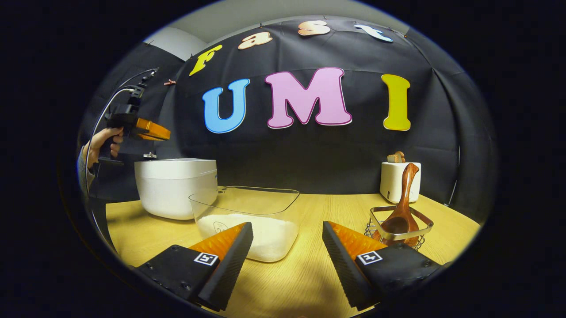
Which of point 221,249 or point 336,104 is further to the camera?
point 336,104

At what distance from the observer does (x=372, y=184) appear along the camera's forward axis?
0.555 meters

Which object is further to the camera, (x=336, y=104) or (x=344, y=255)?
(x=336, y=104)

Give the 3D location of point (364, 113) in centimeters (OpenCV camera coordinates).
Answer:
(32.3, -23.2, 48.2)

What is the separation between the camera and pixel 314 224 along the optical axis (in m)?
0.349

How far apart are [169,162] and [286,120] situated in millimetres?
467

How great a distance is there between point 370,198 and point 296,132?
1.474 ft

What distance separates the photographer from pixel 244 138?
0.637 m

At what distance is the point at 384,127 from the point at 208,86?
0.937 meters

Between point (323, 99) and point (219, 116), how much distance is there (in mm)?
509

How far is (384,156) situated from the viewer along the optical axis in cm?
50.9

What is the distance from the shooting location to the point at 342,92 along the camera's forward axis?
48.1 centimetres

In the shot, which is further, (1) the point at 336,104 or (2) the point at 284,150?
(2) the point at 284,150

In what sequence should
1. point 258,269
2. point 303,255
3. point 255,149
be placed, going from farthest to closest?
point 255,149 > point 303,255 > point 258,269

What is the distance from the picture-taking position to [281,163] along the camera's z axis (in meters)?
0.633

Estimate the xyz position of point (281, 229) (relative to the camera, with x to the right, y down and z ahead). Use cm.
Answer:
(-0.5, 10.5, 17.8)

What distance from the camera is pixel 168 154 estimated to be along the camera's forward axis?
30.76 inches

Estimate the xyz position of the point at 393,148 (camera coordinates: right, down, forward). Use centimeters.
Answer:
(47.5, -7.3, 48.6)

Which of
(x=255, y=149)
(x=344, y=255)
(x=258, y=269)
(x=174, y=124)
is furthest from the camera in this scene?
(x=174, y=124)

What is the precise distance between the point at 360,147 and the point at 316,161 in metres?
0.203

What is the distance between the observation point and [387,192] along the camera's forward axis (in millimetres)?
439

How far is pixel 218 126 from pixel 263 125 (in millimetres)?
246

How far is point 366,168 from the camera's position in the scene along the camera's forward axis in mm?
547
